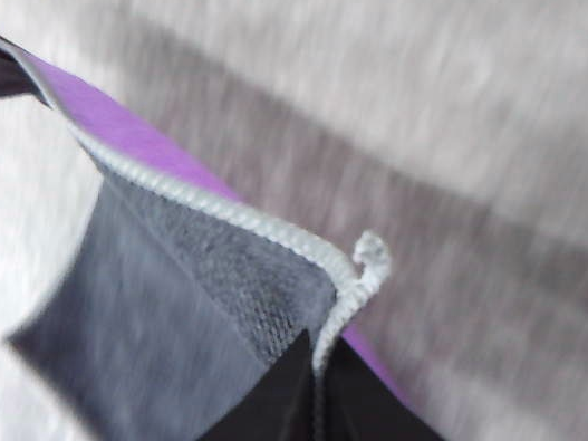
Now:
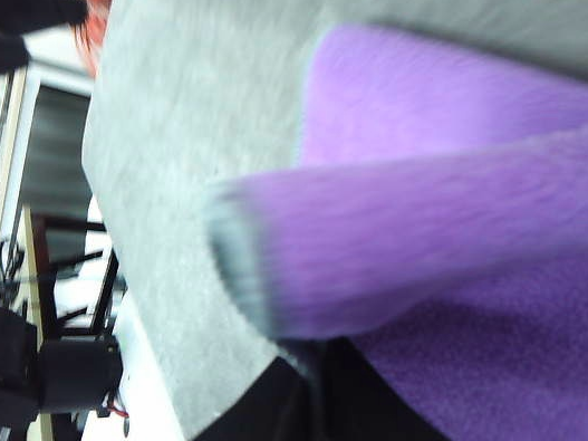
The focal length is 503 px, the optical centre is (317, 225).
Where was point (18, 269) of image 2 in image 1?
out of view
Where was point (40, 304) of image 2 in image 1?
out of view
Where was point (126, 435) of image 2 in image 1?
out of view
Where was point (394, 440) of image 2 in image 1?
on the gripper
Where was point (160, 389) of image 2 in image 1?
out of view
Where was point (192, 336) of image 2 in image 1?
[9, 393]
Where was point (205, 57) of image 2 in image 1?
[9, 152]
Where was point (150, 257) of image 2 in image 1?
out of view
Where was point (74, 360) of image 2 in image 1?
out of view
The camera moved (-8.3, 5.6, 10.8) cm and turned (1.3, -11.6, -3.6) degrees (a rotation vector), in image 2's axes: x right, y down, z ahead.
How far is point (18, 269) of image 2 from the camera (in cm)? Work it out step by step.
Match in image 1: out of view, so can't triangulate
Depth ≈ 121.0 cm
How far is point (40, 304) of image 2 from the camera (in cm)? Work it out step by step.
Match in image 1: out of view, so can't triangulate
Depth ≈ 104.9 cm
